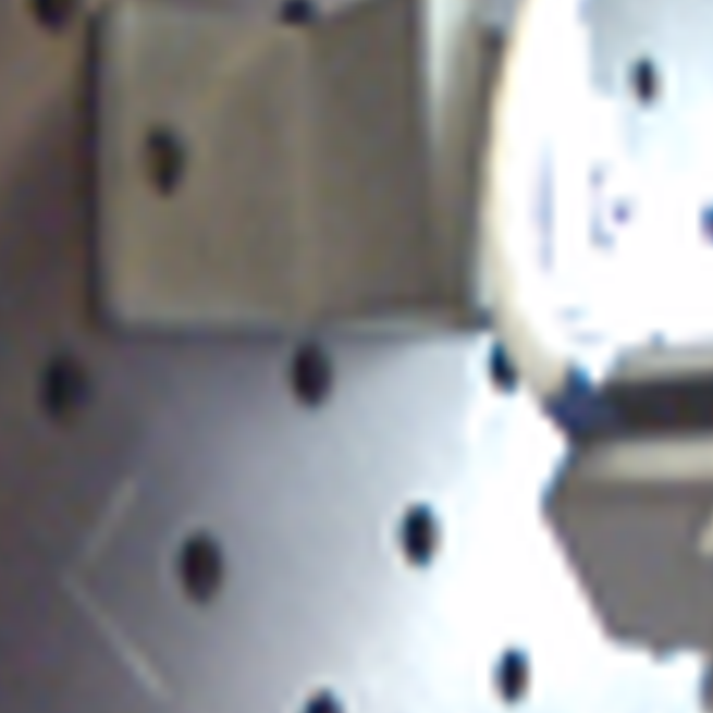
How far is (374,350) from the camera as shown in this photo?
0.170 meters

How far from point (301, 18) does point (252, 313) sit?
3.5 cm

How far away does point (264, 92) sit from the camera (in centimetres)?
15.7

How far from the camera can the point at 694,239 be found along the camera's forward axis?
21.2 cm

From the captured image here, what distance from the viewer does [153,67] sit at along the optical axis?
147 millimetres

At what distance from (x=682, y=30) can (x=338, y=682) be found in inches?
4.08

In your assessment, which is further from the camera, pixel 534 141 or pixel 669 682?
pixel 669 682

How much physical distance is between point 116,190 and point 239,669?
46 millimetres

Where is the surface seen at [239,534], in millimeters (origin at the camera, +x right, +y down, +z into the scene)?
(-14, 16, 157)

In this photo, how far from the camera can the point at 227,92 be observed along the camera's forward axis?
0.503 feet

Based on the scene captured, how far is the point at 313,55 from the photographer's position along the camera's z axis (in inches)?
6.25

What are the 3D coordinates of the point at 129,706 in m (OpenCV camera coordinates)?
(-0.026, 0.030, 0.147)

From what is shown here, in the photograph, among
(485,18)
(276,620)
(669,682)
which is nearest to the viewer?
(276,620)

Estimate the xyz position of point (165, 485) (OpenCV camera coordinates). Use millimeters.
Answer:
(-22, 11, 151)

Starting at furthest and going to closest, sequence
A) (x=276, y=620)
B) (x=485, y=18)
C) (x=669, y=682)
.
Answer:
(x=669, y=682) > (x=485, y=18) > (x=276, y=620)

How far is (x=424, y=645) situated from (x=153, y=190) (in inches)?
2.38

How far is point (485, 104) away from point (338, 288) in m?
0.024

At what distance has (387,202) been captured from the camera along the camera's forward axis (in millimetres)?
147

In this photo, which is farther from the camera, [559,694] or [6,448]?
[559,694]

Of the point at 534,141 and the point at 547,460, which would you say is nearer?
the point at 534,141

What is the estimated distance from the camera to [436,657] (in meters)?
0.175

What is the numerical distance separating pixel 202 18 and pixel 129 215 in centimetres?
2.1

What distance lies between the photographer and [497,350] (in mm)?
188
